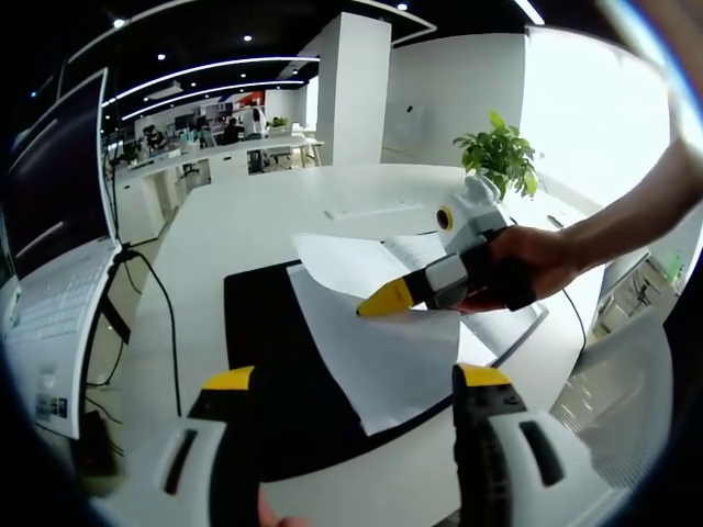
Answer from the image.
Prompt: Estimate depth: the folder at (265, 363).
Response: 23.1 cm

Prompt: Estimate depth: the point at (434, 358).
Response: 24.6 cm

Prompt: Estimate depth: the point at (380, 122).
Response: 266.6 cm

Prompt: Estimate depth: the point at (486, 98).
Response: 184.0 cm

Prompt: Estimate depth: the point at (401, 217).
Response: 57.9 cm

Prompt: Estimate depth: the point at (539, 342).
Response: 25.6 cm

